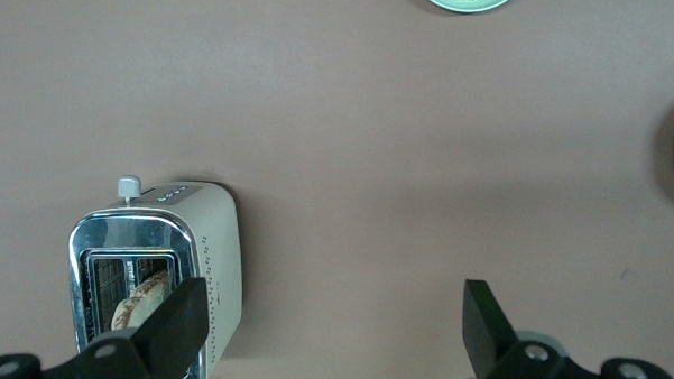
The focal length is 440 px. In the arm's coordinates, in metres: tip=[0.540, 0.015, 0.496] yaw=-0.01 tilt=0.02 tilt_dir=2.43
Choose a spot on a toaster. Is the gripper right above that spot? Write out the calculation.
Toaster: pixel (173, 231)
Spot straight below the gripper: (360, 157)
Gap right in the image: about -0.213 m
Gap up in the image: about -0.062 m
Image right, in the arm's axes = (cos(yaw), sin(yaw)) = (cos(-0.01), sin(-0.01)) = (1.000, -0.010)
Image up, in the arm's axes = (-sin(yaw), cos(yaw)) = (0.010, 1.000)
Move = gap right * image right + gap up * image up = -0.213 * (1.000, -0.010) + (-0.062) * (0.010, 1.000) = (-0.214, -0.060) m
Target = tip + move = (0.540, 0.015) + (-0.214, -0.060) = (0.326, -0.045) m
Length of the move = sqrt((-0.214)^2 + (-0.060)^2) = 0.222 m
Lined up (within 0.02 m)? 0.222 >= 0.02, so no
